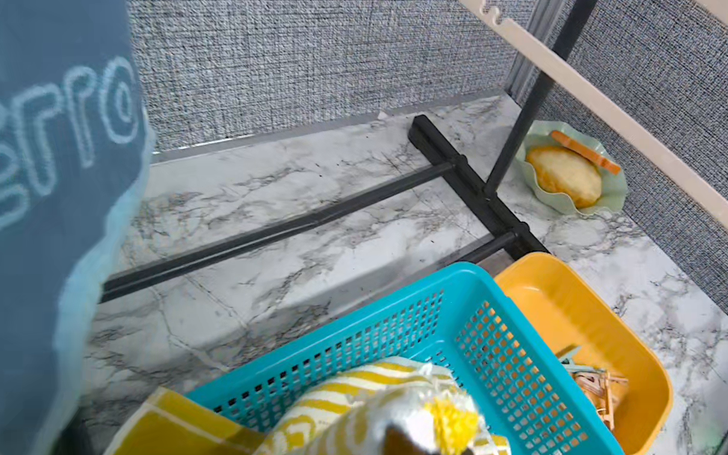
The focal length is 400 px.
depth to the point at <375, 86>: 28 in
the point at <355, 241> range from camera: 22 in
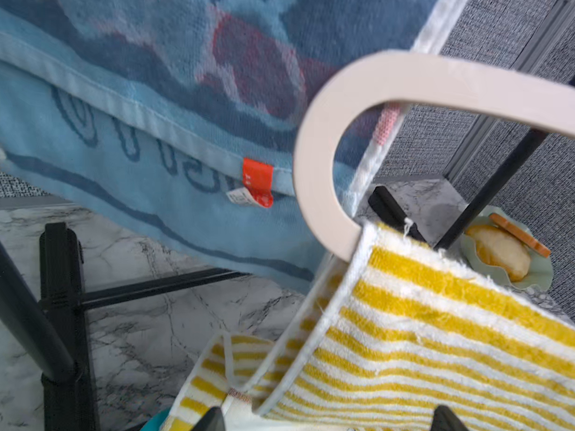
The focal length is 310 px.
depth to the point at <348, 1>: 5 in
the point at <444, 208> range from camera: 29 in
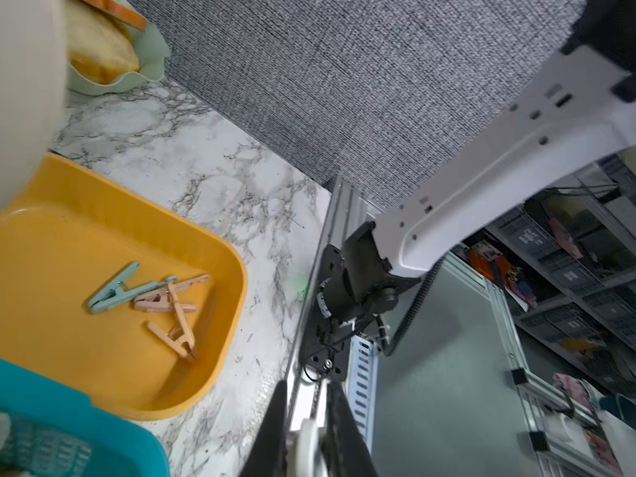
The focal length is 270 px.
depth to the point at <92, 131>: 13 in
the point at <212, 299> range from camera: 12 in
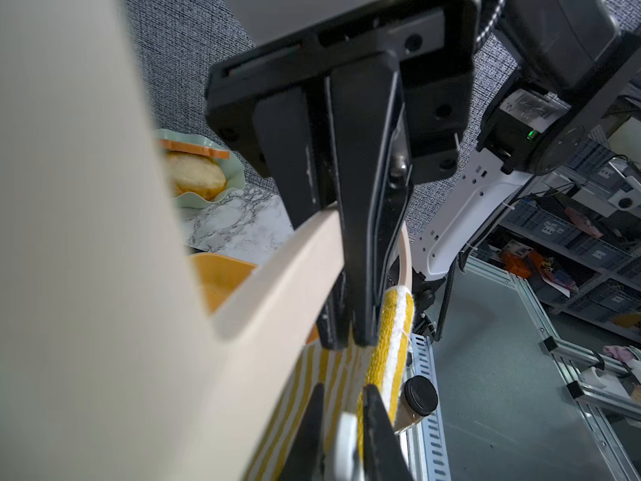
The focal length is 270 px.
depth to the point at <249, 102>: 4 in
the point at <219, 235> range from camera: 21 in
